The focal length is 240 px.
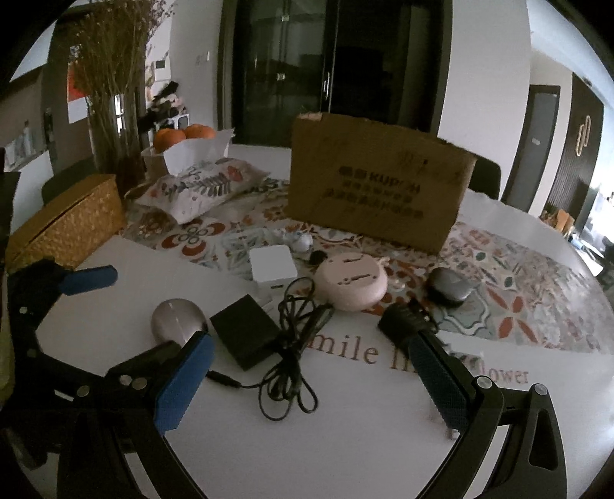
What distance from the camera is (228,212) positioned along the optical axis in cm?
36.0

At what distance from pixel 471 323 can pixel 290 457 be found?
228 millimetres

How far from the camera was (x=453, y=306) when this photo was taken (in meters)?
0.227

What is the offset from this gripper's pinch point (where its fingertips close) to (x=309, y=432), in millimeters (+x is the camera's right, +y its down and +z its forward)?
(-2, 83, 9)

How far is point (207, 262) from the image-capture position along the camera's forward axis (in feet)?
0.873

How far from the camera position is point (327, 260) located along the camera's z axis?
234mm

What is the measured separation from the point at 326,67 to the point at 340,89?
18.8 centimetres

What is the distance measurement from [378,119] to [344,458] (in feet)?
5.721

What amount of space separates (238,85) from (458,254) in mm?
1866

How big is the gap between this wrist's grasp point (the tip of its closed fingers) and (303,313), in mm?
92

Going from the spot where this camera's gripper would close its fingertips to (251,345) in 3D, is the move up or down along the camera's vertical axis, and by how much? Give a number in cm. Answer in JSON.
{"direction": "down", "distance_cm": 2.2}

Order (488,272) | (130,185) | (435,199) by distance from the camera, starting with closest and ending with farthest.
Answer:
(435,199) < (488,272) < (130,185)

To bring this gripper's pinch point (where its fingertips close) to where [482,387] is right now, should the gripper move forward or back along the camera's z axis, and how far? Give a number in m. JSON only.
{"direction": "back", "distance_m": 0.071}

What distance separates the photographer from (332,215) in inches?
12.61

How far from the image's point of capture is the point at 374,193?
27.9 centimetres

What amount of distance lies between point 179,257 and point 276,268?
139 mm

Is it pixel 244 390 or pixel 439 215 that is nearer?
pixel 244 390

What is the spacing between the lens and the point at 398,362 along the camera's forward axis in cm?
18.4

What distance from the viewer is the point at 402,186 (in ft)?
0.854

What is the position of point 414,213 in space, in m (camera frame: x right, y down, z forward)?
(0.133, -0.065, 0.276)

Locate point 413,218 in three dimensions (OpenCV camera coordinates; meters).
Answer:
(0.132, -0.059, 0.281)

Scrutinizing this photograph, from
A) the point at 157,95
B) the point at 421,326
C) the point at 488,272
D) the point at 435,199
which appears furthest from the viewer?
the point at 157,95

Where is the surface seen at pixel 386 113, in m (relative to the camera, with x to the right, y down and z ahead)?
(0.525, -1.036, 1.328)

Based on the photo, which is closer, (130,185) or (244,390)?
(244,390)

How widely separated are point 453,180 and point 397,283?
14.2 cm

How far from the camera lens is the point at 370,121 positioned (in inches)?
13.25
